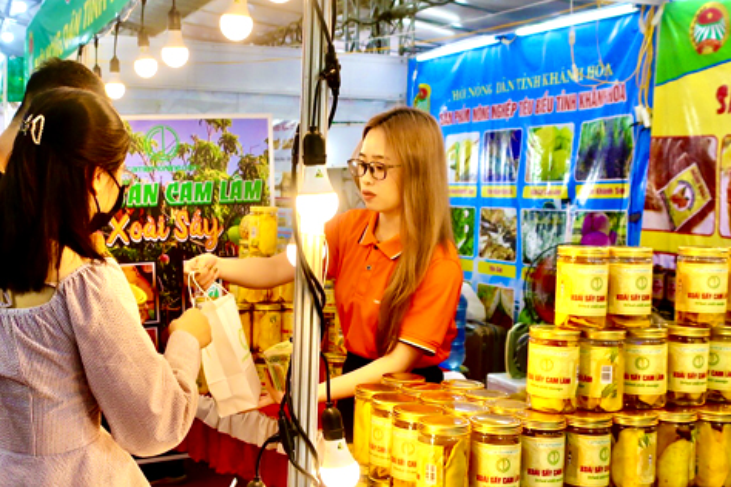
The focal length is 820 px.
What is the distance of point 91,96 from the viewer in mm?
1564

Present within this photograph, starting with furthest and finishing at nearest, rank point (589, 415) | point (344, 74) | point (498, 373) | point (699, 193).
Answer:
point (344, 74), point (498, 373), point (699, 193), point (589, 415)

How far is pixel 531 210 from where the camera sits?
6295mm

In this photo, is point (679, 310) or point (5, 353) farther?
point (679, 310)

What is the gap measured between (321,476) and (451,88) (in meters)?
6.10

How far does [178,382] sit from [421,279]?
3.34 ft

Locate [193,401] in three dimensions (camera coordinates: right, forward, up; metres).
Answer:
(-0.35, 1.65, -0.32)

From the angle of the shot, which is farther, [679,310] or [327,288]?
[327,288]

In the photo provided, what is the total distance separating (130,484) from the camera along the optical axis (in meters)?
1.66

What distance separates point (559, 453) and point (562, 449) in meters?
0.01

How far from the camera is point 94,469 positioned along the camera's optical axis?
1561 mm

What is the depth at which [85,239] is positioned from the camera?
1.51 meters

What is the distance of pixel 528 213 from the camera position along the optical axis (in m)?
6.33

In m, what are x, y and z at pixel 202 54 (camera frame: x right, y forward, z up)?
(-1.74, 8.66, 2.02)

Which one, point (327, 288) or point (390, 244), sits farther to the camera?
point (327, 288)

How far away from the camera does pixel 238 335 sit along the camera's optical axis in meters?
2.43

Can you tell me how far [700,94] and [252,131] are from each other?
2685 millimetres

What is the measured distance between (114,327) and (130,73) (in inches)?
280

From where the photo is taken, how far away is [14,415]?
1.49 meters

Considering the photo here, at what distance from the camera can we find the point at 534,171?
6256mm

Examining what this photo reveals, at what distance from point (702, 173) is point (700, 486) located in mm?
3289

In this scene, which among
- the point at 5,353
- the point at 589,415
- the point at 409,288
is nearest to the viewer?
the point at 5,353

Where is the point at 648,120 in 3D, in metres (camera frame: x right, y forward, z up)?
(1.82, 5.34, 0.79)
